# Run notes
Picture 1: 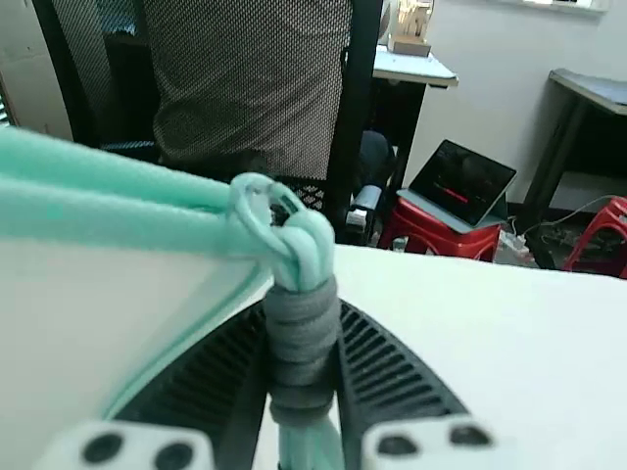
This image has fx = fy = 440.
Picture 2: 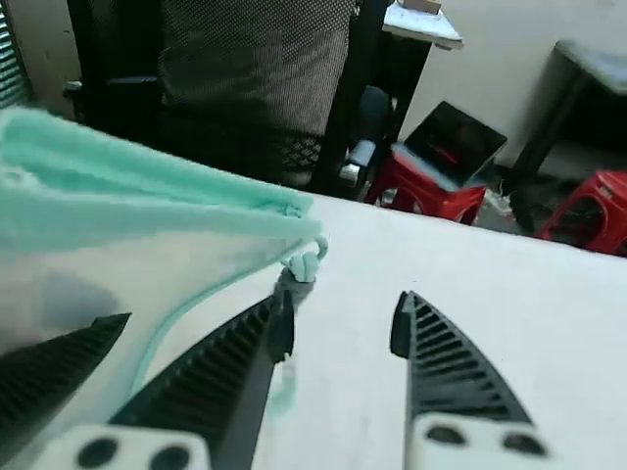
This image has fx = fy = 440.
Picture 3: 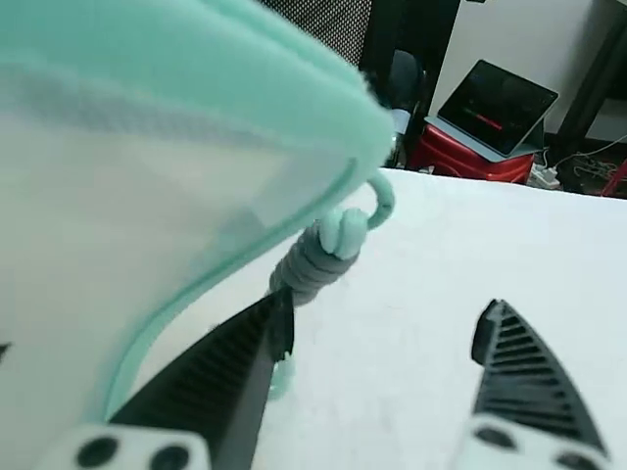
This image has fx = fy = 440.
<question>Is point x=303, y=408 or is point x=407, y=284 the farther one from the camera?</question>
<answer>point x=407, y=284</answer>
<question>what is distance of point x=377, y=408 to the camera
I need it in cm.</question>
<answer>23.1</answer>
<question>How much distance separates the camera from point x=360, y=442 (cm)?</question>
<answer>21.6</answer>
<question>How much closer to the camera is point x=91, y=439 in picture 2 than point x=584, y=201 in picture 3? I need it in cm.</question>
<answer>32.8</answer>
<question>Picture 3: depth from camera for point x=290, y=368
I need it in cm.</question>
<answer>24.1</answer>
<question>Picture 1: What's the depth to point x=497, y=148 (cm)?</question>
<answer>208.0</answer>
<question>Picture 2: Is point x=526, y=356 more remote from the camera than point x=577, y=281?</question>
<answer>Nope</answer>
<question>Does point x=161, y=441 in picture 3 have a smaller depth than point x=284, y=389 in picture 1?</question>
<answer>Yep</answer>
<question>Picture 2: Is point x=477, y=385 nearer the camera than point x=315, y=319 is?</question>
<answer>Yep</answer>
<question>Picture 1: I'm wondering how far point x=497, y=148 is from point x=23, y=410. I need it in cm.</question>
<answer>213.6</answer>
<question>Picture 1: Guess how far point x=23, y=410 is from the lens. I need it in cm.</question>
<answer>25.6</answer>
